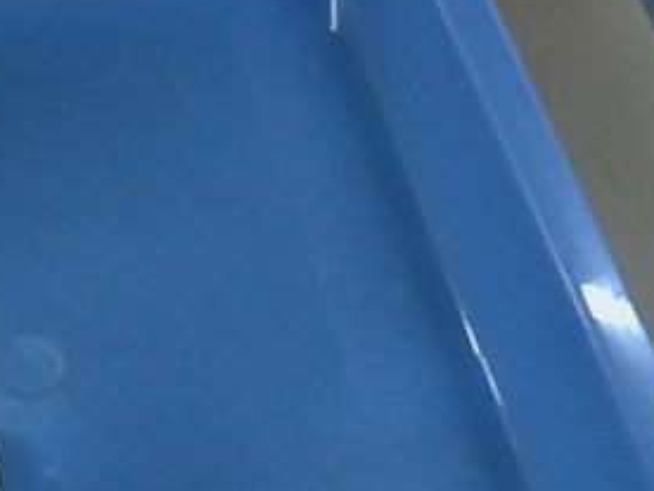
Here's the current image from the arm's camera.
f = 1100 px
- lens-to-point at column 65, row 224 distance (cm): 26.6
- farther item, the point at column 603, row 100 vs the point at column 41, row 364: point at column 603, row 100
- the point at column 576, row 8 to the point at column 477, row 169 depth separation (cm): 5.8
